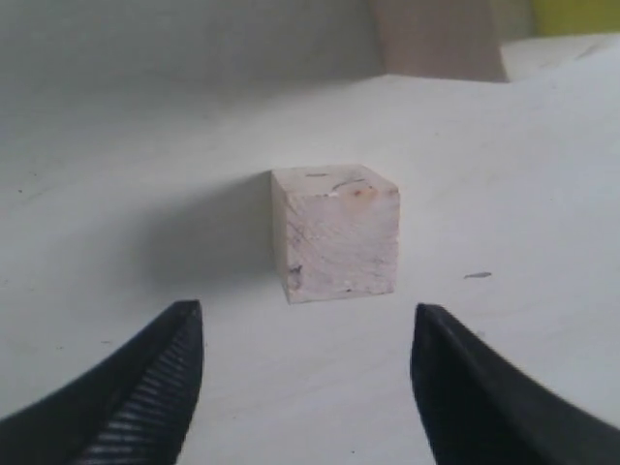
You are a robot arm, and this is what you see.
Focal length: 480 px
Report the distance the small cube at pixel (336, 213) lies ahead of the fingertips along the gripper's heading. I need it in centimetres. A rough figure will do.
5 centimetres.

